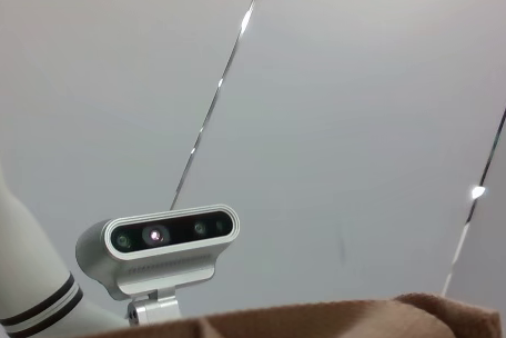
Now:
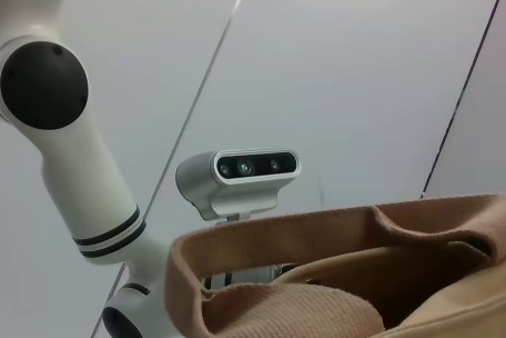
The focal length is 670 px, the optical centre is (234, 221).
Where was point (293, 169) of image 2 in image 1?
[227, 232]
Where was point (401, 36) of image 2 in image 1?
[424, 68]
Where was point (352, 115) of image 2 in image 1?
[373, 157]
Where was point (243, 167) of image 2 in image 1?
[153, 235]
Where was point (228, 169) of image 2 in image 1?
[128, 240]
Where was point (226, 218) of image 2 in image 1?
[142, 293]
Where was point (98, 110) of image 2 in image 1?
[87, 167]
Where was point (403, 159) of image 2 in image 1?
[436, 203]
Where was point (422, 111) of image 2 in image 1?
[455, 149]
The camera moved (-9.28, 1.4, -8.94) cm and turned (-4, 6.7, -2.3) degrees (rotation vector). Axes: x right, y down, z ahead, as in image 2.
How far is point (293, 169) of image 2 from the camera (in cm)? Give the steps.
Same point in image 1: (227, 232)
Lens distortion: small
Without the rotation = (227, 232) rotated by (4, -6.7, 2.3) degrees = (149, 183)
Disparity in x = 149 - 293 = -144 px
Pixels from centre = 149 - 234 = -85 px
Depth = (focal length * move right - pixels from centre * move ahead) / disparity = (670 * (-9.28) - (-85) * (-8.94)) / (-144) = (-6217.6 - 759.9) / (-144) = -6977.5 / (-144) = 48.5 cm
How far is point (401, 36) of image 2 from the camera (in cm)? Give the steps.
Same point in image 1: (424, 68)
Lens distortion: small
Without the rotation = (424, 68) rotated by (4, -6.7, 2.3) degrees = (351, 29)
Disparity in x = 351 - 401 = -50 px
Pixels from centre = 351 - 234 = 117 px
Depth = (focal length * move right - pixels from centre * move ahead) / disparity = (670 * (-9.28) - 117 * (-8.94)) / (-50) = (-6217.6 - (-1045.98)) / (-50) = -5171.62 / (-50) = 103.4 cm
